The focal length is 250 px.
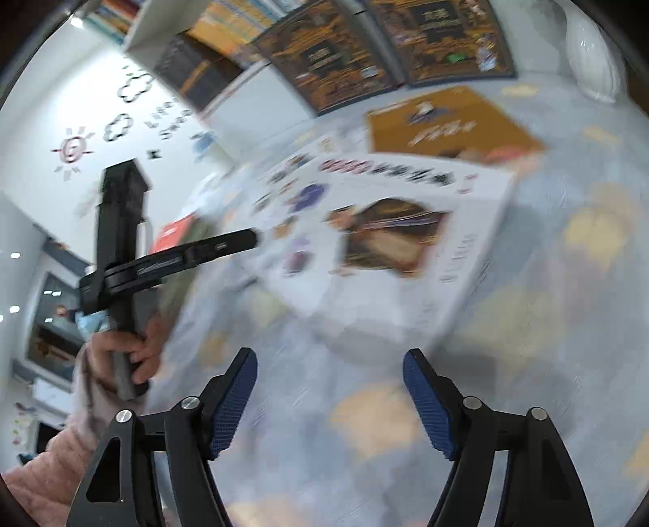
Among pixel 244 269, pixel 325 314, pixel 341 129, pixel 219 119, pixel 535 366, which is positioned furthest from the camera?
pixel 219 119

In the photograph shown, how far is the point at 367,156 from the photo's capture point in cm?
24.7

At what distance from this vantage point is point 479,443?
0.051 m

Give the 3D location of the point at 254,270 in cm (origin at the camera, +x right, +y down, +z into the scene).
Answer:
(-7.9, -1.9, 26.4)

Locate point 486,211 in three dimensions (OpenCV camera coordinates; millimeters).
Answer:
(111, -54, 142)

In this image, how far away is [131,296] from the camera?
0.178m

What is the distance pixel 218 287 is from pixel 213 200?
33.3 cm

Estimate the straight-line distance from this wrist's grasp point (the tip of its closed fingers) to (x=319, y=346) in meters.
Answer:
0.043

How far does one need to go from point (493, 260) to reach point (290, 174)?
284mm

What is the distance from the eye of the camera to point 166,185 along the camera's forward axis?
1.372 metres

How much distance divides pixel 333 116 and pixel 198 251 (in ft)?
1.316

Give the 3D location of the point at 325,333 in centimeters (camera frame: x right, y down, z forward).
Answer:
(0.0, 3.2, 17.4)

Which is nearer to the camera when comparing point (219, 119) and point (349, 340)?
point (349, 340)

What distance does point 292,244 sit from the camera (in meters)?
0.247

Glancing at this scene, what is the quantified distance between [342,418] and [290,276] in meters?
0.133

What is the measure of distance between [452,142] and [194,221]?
1.279 feet

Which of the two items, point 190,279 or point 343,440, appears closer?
point 343,440

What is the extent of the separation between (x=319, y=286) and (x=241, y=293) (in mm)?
104

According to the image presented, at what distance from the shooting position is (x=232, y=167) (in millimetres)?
608

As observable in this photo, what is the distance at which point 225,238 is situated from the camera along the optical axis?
0.203m

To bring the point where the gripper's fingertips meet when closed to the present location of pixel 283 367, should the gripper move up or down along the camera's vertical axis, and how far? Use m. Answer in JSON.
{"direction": "down", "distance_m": 0.023}

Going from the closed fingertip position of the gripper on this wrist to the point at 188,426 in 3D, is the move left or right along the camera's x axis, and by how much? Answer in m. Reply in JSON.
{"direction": "left", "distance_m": 0.043}

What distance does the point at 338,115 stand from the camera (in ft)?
1.298

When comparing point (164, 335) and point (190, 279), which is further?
point (190, 279)

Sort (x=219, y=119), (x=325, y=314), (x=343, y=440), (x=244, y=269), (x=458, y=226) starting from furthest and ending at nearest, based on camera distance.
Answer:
(x=219, y=119), (x=244, y=269), (x=325, y=314), (x=458, y=226), (x=343, y=440)

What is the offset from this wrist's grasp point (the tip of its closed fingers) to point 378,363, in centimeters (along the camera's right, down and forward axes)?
(3.0, 0.8, 1.2)

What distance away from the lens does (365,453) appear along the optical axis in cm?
11.8
